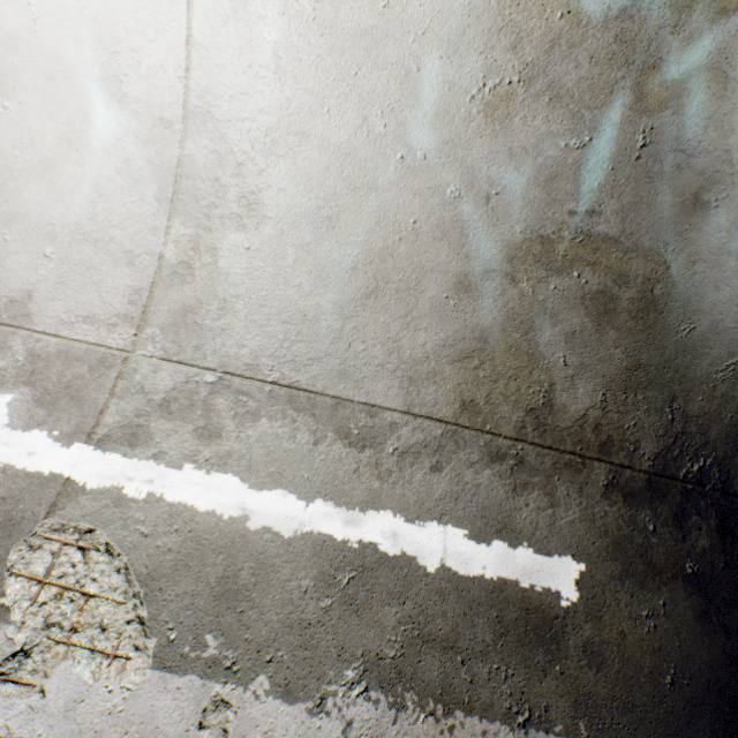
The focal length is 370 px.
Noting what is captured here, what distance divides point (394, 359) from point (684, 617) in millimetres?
1429

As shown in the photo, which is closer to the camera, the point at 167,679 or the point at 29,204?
the point at 167,679

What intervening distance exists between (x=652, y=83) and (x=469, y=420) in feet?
4.76

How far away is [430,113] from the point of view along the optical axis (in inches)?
58.3

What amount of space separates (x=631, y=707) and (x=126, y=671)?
1624 mm

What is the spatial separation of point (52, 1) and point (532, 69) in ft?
6.35

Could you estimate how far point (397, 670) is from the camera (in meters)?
1.18

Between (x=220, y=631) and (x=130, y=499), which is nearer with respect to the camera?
(x=220, y=631)

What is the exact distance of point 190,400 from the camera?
149 centimetres

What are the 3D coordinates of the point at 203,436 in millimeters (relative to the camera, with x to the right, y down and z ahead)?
(-646, 264, 1441)

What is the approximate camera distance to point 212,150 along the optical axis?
1.58 m

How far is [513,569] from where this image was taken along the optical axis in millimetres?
1346

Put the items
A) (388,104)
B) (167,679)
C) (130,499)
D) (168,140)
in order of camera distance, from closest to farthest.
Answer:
(167,679) → (130,499) → (388,104) → (168,140)

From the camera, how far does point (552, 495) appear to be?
146 centimetres

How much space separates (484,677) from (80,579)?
4.51 feet

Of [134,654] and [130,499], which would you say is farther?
[130,499]

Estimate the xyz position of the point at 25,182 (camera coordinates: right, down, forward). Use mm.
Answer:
(-1514, -822, 1629)

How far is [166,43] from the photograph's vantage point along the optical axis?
1.50 m

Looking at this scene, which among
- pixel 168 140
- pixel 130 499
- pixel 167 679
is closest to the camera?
pixel 167 679

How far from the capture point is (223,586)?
4.09ft

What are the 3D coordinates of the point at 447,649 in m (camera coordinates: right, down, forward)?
(0.26, 0.93, 1.22)

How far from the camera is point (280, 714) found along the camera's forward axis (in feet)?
3.65

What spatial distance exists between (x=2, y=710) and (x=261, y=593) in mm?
760
